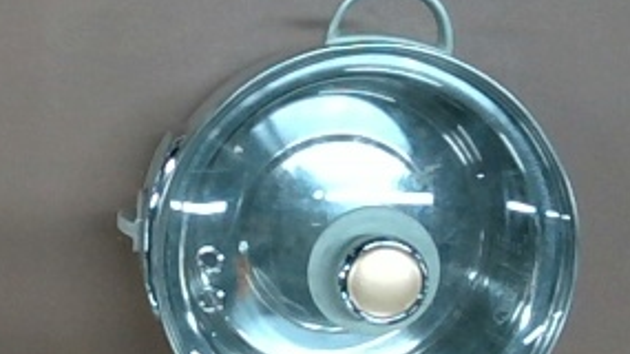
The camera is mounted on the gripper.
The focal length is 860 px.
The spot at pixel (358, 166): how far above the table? Its height is 32 millimetres.
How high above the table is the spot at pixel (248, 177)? Its height is 50 millimetres.
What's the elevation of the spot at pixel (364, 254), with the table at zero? Its height is 177 millimetres.
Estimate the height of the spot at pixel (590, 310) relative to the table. Its height is 0 millimetres.
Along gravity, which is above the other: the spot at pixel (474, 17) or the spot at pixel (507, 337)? It's the spot at pixel (507, 337).
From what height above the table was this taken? The camera is at 602 millimetres.
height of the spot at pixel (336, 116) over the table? It's 39 millimetres up.
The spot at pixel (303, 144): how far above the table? It's 35 millimetres up.
